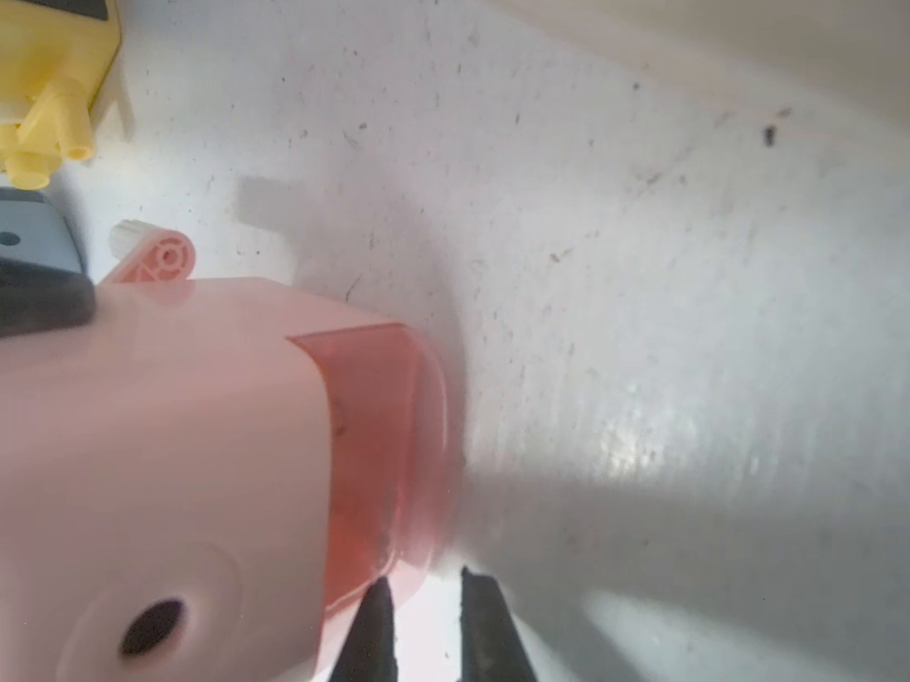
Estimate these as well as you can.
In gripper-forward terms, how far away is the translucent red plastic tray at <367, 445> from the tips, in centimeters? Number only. 1.4
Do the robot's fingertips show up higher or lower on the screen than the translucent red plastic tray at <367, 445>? lower
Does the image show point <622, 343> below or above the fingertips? above
